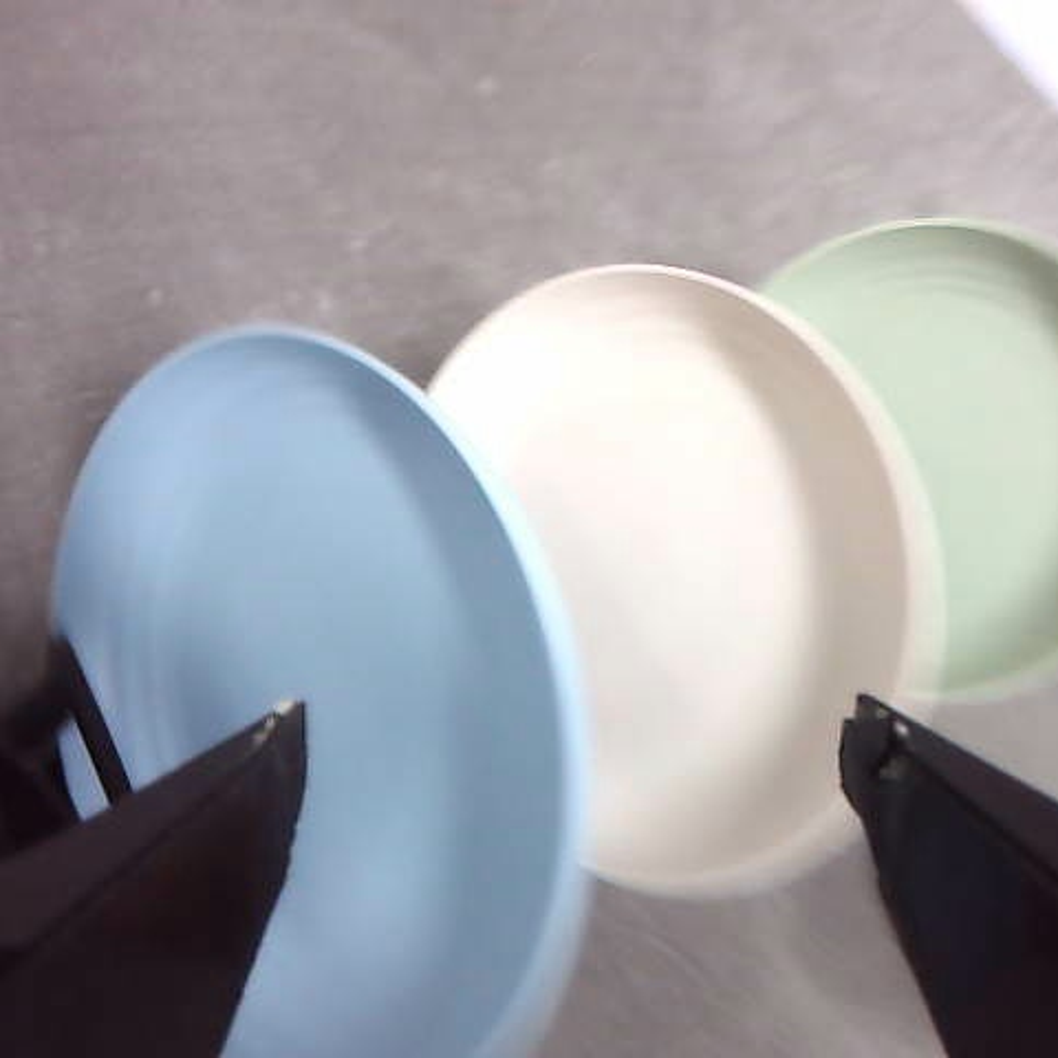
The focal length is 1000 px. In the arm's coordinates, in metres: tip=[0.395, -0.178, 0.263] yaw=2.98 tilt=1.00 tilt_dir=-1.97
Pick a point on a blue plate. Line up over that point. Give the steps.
Blue plate: pixel (309, 686)
Where the gripper would land: (369, 971)
Gap right in the image ≈ -0.027 m
Gap up in the image ≈ 0.070 m
Image right, in the arm's axes = (cos(yaw), sin(yaw)) = (cos(2.98), sin(2.98)) = (-0.987, 0.161)
Image up, in the arm's axes = (-sin(yaw), cos(yaw)) = (-0.161, -0.987)
Move = gap right × image right + gap up × image up = -0.027 × (-0.987, 0.161) + 0.070 × (-0.161, -0.987) = (0.015, -0.073) m
Goal = tip + move = (0.395, -0.178) + (0.015, -0.073) = (0.410, -0.251) m
Distance to move = √(0.015² + (-0.073)²) = 0.075 m
Already lined up (within 0.02 m)? 0.075 ≥ 0.02, so no
